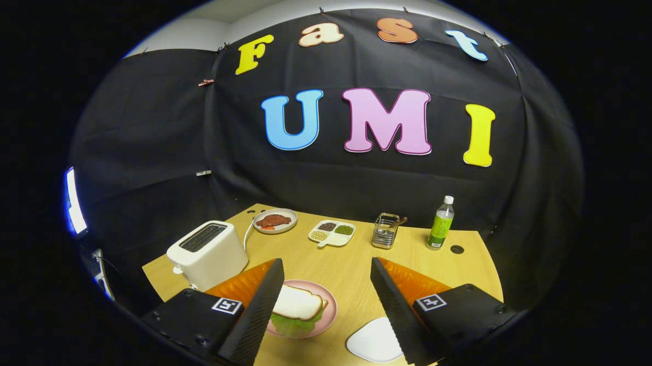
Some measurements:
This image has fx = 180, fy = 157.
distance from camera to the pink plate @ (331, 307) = 0.32 m
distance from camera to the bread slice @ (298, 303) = 0.30 m
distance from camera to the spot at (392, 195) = 0.70 m
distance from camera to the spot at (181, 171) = 0.80 m
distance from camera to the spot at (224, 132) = 0.93 m
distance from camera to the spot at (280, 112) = 0.76 m
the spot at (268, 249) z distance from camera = 0.56 m
